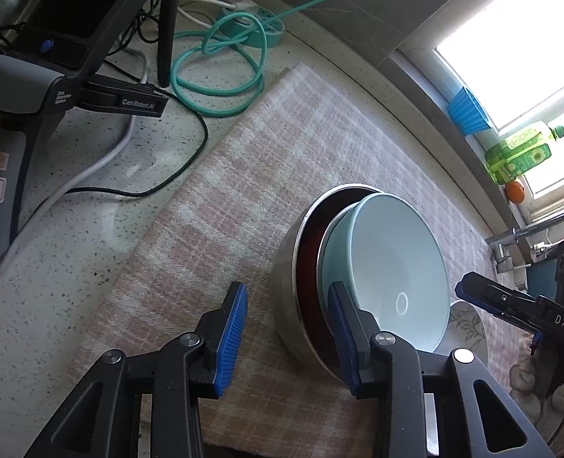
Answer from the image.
Q1. closest to cam between point (343, 91) and point (283, 367)?
A1. Point (283, 367).

Q2. Tell me how far into the scene point (91, 237) sits, measured from the camera. No need to be exact.
A2. ~174 millimetres.

Q3. Let me know the depth of point (468, 23). No need to be exact.
A3. ~347 millimetres.

Q4. Estimate how far from the lens point (478, 26) is. No need to be exact.
A4. ~340 millimetres.

Q5. What's the depth to point (381, 336)? No need to be exact.
A5. ~78 millimetres.

Q6. From this vantage point, how far off is point (390, 368)? No need to be exact.
A6. ~64 millimetres.

